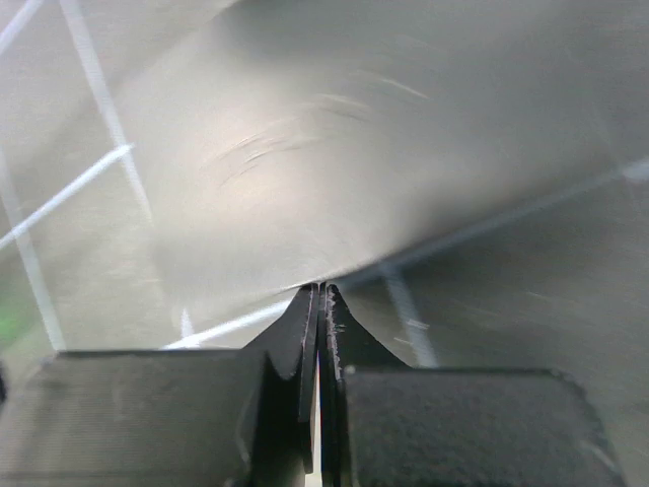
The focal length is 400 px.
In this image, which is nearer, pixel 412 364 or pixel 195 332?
pixel 412 364

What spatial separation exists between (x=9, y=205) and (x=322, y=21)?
237 millimetres

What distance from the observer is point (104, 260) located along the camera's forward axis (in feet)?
0.720

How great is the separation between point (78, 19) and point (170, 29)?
6.8cm

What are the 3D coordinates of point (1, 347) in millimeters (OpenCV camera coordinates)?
(-229, 74, 278)

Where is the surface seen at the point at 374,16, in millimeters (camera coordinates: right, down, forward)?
(17, -81, 142)

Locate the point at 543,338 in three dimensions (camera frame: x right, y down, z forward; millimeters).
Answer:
(71, 31, 129)

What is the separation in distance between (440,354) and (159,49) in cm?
18.4

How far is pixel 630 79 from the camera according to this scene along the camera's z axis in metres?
0.112

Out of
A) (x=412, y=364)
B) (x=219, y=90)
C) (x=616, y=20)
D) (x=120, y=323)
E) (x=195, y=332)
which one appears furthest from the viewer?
(x=120, y=323)

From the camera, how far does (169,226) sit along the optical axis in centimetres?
19.5

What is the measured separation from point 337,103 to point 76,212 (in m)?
0.169

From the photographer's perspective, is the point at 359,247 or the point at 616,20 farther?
the point at 359,247

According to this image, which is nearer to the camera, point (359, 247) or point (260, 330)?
point (359, 247)

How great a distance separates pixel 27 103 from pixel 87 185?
0.070m

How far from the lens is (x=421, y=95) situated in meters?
0.138

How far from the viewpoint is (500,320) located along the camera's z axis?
13.4cm

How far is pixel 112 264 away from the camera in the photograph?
217 mm

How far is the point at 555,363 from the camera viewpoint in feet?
0.420

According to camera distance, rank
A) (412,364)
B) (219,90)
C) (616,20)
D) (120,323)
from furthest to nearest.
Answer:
(120,323)
(219,90)
(412,364)
(616,20)

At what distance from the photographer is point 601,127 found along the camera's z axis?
0.116m

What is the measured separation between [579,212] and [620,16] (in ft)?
0.183

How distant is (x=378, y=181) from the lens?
14.7 cm
